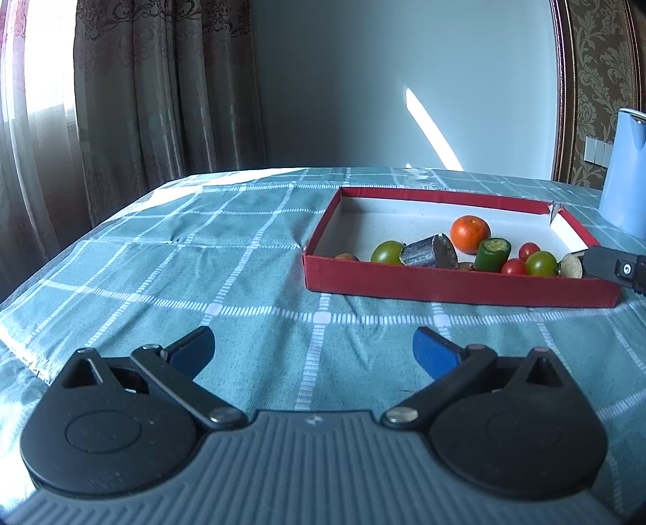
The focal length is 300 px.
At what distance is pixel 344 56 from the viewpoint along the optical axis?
98.9 centimetres

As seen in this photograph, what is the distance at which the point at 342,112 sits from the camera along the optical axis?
1.108 m

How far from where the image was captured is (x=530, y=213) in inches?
13.12

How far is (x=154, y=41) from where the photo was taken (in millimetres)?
611

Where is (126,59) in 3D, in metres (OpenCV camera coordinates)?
(-0.546, -0.570, 0.603)

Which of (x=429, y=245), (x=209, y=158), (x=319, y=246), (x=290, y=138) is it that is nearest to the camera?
(x=429, y=245)

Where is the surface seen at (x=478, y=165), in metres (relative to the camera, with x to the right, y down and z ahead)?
(0.617, -0.342, 0.979)

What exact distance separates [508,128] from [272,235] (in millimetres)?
1013

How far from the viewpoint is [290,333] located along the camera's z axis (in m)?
0.207

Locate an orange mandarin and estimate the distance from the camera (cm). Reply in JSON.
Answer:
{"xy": [470, 233], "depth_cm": 27.1}

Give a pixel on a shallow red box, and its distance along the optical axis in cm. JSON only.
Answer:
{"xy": [444, 283], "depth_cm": 21.3}

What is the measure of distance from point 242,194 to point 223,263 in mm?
233

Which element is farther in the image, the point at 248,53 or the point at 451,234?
the point at 248,53

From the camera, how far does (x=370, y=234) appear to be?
0.334m

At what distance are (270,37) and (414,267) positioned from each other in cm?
128.9

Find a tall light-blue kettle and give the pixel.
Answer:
[624,186]

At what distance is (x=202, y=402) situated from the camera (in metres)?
0.064

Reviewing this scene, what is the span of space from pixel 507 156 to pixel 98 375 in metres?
1.217

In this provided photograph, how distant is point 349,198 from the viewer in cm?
38.8

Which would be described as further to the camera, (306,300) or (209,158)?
(209,158)
